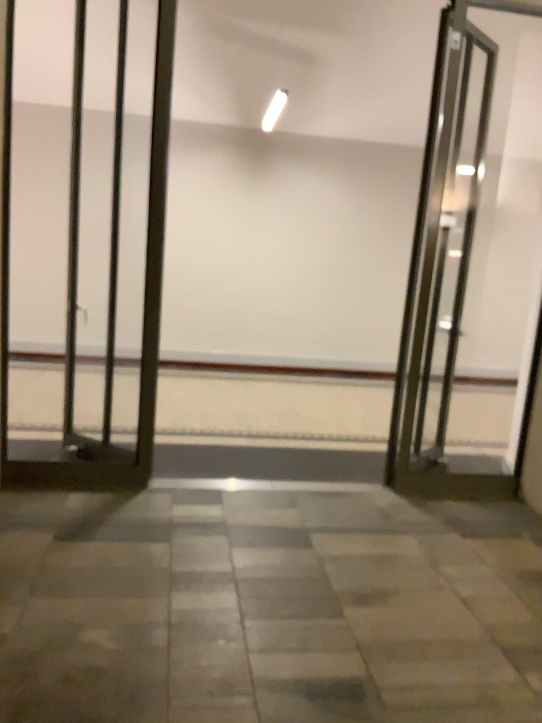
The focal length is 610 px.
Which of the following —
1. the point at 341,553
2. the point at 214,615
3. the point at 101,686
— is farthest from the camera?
the point at 341,553

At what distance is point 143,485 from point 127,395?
0.70 metres

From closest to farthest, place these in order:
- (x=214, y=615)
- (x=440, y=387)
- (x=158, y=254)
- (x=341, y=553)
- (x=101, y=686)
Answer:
(x=101, y=686)
(x=214, y=615)
(x=341, y=553)
(x=158, y=254)
(x=440, y=387)

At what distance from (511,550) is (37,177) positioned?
3490 millimetres

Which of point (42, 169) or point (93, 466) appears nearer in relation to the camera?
point (42, 169)

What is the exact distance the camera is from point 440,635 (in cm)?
260

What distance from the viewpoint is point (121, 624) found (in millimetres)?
2453

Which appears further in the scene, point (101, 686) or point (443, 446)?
point (443, 446)

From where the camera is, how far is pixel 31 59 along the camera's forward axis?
139 inches

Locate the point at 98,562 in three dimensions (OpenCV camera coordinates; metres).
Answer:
(-0.82, 0.99, 2.91)

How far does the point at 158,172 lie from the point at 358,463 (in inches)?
98.2

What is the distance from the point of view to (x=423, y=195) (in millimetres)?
3814

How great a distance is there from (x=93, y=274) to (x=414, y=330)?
2088 millimetres

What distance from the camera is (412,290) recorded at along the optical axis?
3.96 metres

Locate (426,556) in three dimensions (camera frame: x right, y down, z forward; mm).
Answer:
(845, 1096, 3301)

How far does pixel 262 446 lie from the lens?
4699 mm

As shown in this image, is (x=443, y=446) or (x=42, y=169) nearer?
(x=42, y=169)

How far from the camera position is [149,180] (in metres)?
3.60

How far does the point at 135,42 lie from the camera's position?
14.3 ft

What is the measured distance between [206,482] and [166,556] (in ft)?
3.31

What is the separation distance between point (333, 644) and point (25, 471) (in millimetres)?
2227

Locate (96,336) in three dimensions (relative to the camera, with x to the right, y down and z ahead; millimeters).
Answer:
(-1128, -113, 3959)

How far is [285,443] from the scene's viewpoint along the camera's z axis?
15.8 ft
